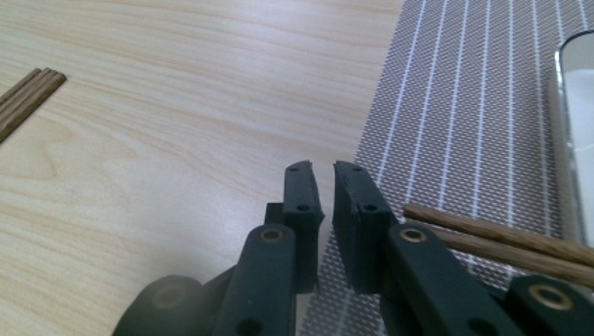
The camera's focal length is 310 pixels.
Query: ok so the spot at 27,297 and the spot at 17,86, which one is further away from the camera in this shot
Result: the spot at 17,86
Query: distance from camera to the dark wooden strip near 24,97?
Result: 16.6 centimetres
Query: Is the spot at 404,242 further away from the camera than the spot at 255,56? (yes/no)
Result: no
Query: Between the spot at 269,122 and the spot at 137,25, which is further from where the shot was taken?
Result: the spot at 137,25
